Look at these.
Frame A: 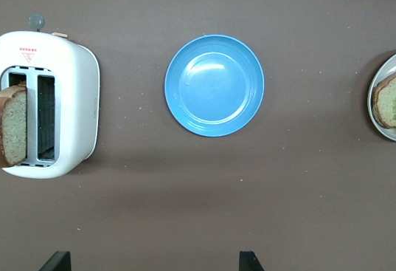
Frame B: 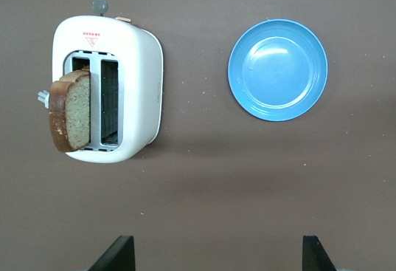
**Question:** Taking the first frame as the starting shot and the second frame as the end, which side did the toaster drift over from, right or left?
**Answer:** left

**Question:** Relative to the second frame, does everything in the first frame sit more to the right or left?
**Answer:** left

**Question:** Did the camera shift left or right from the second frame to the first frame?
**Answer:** right

